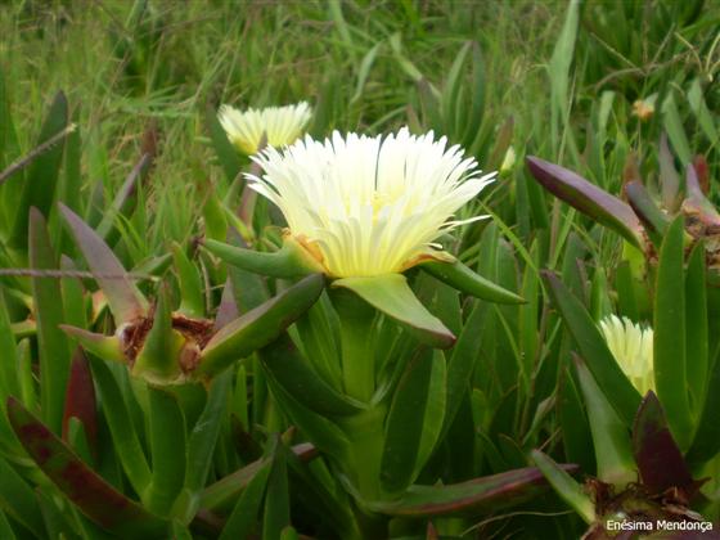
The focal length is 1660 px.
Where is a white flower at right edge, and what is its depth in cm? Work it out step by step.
Pixel: (631, 350)
Endpoints: (613, 315), (652, 390)
Span in the image = sqrt((652 - 613)^2 + (390 - 315)^2) = 85 px
Physical span ≈ 3.3 cm
Depth = focal length * physical span / span in the image = 1660 * 3.3 / 85 = 64.4 cm
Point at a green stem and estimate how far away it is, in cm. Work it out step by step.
Pixel: (356, 343)
Endpoints: (349, 291), (364, 401)
Span in the image = sqrt((364 - 349)^2 + (401 - 291)^2) = 111 px
Physical span ≈ 4.1 cm
Depth = focal length * physical span / span in the image = 1660 * 4.1 / 111 = 61.3 cm
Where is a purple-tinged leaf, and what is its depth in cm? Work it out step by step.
Pixel: (469, 494)
Endpoints: (374, 509), (575, 468)
Span in the image = sqrt((575 - 374)^2 + (509 - 468)^2) = 205 px
Physical span ≈ 7.7 cm
Depth = focal length * physical span / span in the image = 1660 * 7.7 / 205 = 62.4 cm
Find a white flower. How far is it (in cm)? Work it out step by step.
Pixel: (368, 197)
Endpoints: (250, 184), (476, 194)
Span in the image = sqrt((476 - 250)^2 + (194 - 184)^2) = 226 px
Physical span ≈ 7.8 cm
Depth = focal length * physical span / span in the image = 1660 * 7.8 / 226 = 57.3 cm
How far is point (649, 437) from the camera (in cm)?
58.4
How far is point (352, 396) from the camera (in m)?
0.617
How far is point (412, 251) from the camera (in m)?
0.573
